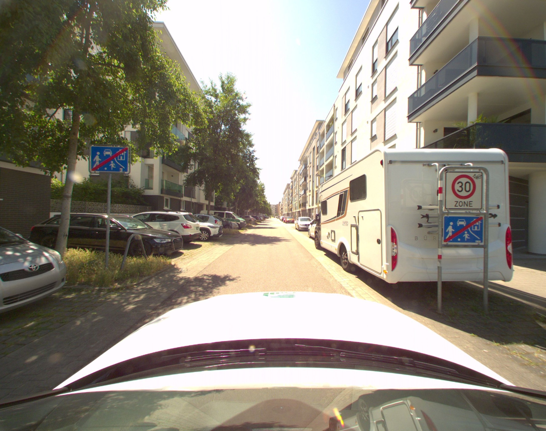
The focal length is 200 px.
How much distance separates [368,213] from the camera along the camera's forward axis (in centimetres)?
420

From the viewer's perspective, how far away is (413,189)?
12.3 ft

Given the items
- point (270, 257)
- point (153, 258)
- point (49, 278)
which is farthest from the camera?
point (270, 257)

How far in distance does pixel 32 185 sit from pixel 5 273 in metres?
9.62

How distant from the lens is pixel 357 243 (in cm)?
473

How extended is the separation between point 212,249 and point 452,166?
8908 mm

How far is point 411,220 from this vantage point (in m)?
3.74

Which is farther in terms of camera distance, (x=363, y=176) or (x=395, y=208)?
(x=363, y=176)

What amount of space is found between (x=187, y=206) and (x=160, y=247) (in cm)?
1997

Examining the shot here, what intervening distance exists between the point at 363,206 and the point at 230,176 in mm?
13441

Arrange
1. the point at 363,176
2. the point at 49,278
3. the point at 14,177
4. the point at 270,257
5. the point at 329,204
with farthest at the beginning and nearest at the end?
the point at 14,177, the point at 270,257, the point at 329,204, the point at 363,176, the point at 49,278

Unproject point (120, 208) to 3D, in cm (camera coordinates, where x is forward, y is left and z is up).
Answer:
(1547, 1187, 42)

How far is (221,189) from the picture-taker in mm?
20642

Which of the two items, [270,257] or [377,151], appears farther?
[270,257]

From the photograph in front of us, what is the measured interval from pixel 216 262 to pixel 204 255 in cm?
161

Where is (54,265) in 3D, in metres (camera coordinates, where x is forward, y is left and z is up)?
(3.46, 3.77, -0.85)

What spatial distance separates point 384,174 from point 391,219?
31.6 inches

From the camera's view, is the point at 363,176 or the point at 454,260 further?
the point at 363,176

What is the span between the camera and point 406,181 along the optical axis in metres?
3.75

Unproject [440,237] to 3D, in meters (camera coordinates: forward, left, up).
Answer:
(3.21, -2.58, -0.36)

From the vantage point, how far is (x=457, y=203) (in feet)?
10.5

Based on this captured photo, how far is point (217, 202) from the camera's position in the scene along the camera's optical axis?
40.7m

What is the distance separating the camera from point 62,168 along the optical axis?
6.55 m
